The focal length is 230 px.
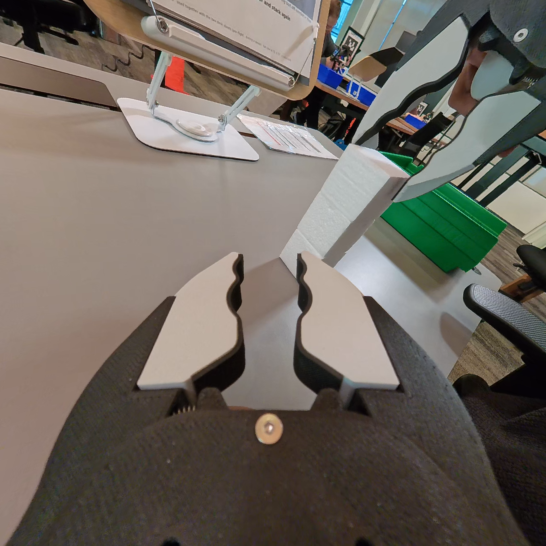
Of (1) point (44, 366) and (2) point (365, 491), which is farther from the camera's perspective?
(1) point (44, 366)

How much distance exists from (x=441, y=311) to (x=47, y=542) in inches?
17.81

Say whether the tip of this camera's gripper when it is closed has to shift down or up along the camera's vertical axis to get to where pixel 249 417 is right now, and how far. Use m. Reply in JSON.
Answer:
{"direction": "down", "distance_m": 0.043}

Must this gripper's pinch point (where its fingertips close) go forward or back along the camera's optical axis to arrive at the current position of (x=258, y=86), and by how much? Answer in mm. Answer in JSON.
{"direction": "forward", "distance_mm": 210}

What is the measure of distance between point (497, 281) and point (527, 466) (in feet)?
1.674

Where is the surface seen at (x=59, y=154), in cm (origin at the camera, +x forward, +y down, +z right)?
(26.2, -13.6, -24.4)

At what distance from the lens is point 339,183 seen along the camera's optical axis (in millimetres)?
211

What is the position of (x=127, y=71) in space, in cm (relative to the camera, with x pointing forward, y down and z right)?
(239.6, -210.7, -152.1)

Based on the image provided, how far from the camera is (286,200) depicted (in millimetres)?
408

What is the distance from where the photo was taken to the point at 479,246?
0.416 m

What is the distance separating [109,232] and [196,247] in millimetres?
80

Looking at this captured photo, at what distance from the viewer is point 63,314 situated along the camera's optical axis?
6.42 inches

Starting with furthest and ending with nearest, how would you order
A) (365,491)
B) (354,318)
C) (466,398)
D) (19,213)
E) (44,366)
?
(466,398)
(19,213)
(44,366)
(354,318)
(365,491)

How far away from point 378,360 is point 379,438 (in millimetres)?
24

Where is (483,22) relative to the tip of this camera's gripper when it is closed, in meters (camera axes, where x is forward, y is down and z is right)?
(0.005, -0.153, 0.139)

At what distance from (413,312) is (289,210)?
0.249 meters

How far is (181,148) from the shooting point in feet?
1.230

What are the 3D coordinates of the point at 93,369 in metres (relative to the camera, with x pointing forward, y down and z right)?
(0.150, 0.063, -0.117)

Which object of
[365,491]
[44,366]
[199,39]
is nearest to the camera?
[365,491]

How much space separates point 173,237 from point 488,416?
413mm

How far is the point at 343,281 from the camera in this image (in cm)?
10.2

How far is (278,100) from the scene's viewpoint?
8.010ft

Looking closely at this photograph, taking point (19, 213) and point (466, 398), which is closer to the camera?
point (19, 213)

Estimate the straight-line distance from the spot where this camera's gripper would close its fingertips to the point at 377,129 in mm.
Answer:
159

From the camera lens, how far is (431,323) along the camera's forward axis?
337mm

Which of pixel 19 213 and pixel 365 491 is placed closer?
pixel 365 491

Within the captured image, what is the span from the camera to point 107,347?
161 mm
